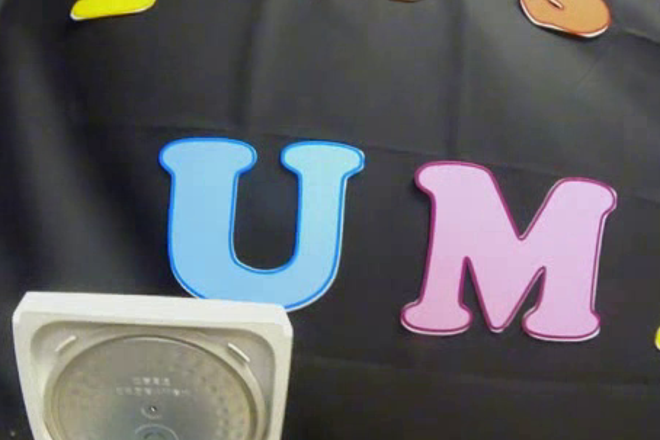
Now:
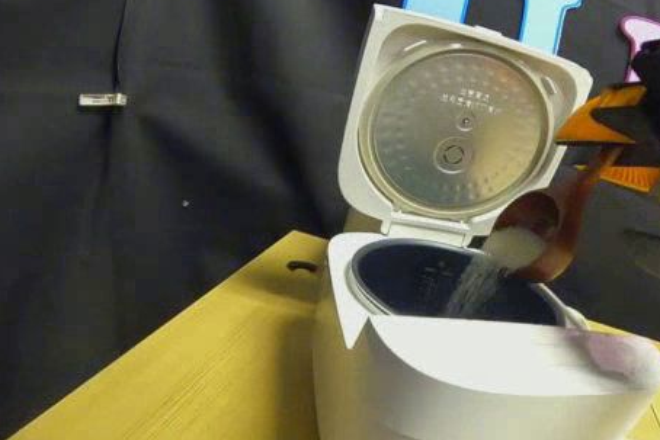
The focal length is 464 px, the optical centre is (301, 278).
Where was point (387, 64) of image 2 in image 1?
[47, 364]
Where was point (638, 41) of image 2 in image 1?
[438, 194]
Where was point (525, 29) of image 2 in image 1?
[302, 216]
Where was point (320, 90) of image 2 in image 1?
hidden
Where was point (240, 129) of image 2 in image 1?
hidden
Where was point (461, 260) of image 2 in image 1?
out of view
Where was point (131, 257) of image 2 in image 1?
out of view
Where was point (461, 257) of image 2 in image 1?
out of view
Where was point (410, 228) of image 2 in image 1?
out of view
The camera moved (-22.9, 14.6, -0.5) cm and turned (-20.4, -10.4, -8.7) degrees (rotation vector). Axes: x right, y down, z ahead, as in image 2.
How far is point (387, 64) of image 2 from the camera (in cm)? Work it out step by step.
Same point in image 1: (47, 364)
Lens distortion: too large to triangulate
Depth by eye ≈ 38.4 cm
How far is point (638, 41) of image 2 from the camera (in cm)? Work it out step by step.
Same point in image 1: (438, 194)
Lens distortion: too large to triangulate
Depth by eye ≈ 55.6 cm
